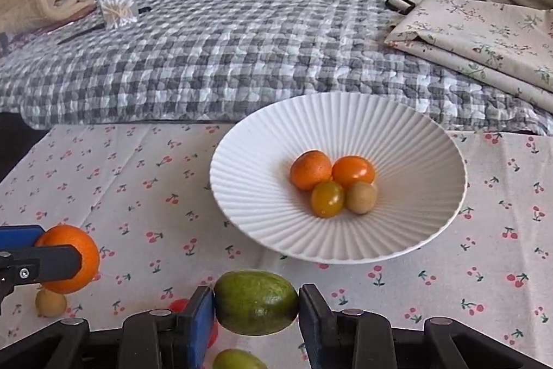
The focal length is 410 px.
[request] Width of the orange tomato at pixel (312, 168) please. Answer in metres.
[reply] The orange tomato at pixel (312, 168): about 0.038 m.
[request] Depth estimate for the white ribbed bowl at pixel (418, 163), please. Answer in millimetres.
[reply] Around 339 mm.
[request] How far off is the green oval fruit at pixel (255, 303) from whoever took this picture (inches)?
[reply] Depth: 5.2 in.
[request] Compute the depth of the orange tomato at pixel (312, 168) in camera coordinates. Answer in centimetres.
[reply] It's about 33.8 cm away.
